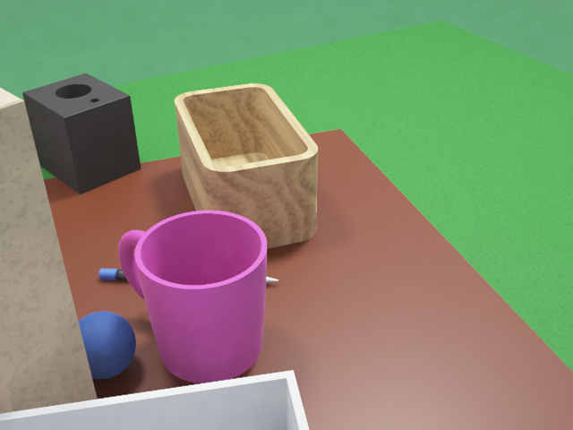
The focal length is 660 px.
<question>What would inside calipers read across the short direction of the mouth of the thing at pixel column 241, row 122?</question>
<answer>2.8 inches</answer>
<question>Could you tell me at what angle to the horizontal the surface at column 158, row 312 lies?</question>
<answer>86°</answer>
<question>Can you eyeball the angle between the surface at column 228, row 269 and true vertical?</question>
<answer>4°</answer>
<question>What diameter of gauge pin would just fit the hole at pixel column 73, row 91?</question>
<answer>1.2 inches</answer>
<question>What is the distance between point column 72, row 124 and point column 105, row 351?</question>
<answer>9.3 inches</answer>
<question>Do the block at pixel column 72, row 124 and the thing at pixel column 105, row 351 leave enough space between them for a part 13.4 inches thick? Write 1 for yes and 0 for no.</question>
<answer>0</answer>
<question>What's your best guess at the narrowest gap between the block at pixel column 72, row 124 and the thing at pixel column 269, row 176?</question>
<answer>1.6 inches</answer>
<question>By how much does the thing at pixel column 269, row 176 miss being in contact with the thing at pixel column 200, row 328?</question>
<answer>2.2 inches</answer>
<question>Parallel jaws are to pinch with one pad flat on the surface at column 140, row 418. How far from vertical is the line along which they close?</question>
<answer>90°</answer>
